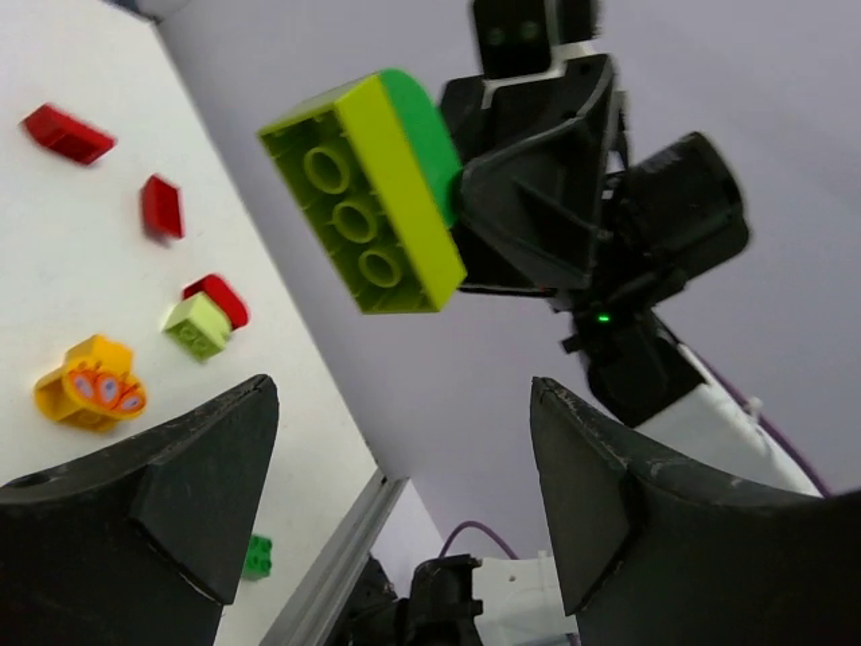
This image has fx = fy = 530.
Could you tell me the width of the small green brick at (x=198, y=326) (inches)? Format: JSON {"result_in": 2.3}
How much distance lies between the small green brick at (x=198, y=326) and the lime brick at (x=342, y=154), point to point (inches)? Format: JSON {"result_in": 15.3}
